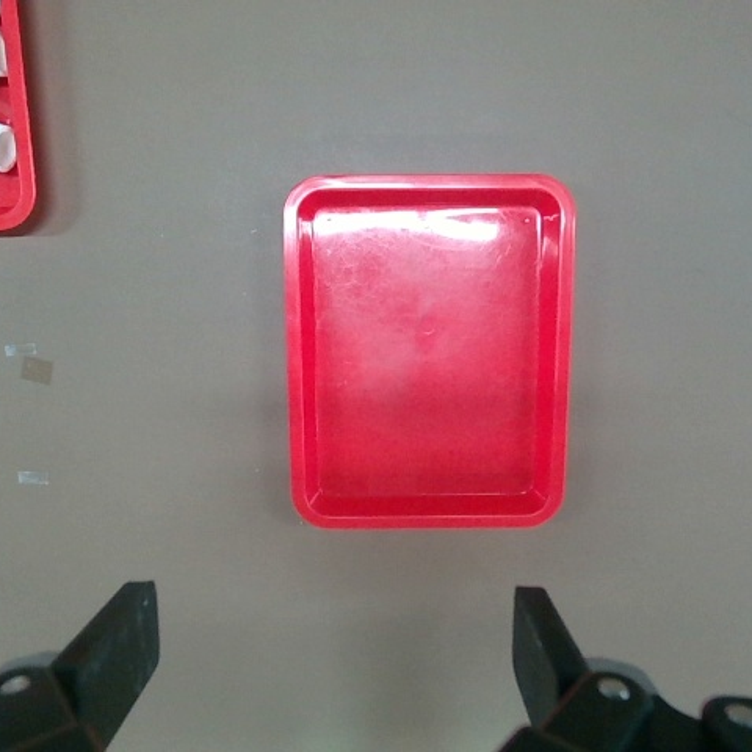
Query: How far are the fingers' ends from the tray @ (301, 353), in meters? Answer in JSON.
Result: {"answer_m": 0.42}
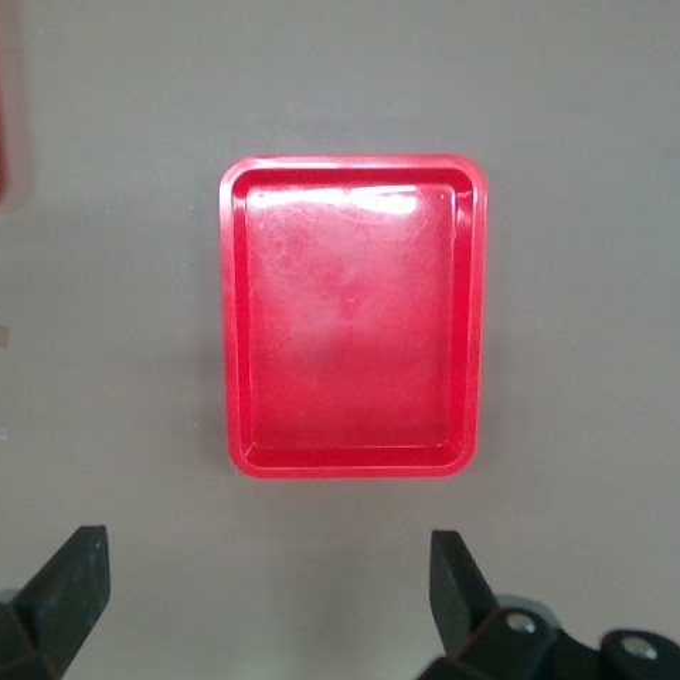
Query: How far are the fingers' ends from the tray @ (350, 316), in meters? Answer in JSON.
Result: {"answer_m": 0.44}
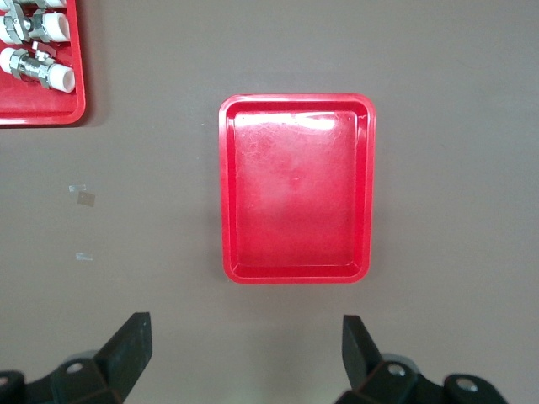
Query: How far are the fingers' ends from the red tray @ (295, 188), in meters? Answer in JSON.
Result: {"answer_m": 0.44}
